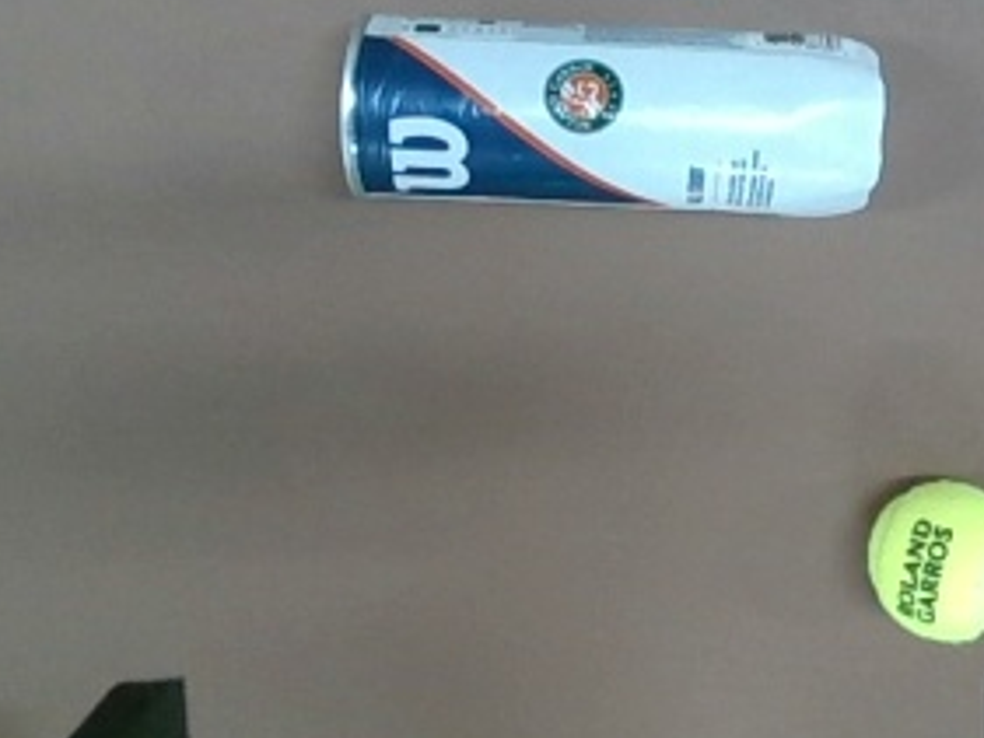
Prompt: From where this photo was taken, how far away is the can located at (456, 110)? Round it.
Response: ~21 in

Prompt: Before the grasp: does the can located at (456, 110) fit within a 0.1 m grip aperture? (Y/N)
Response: Y

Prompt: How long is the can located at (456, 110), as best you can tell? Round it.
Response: ~8 in

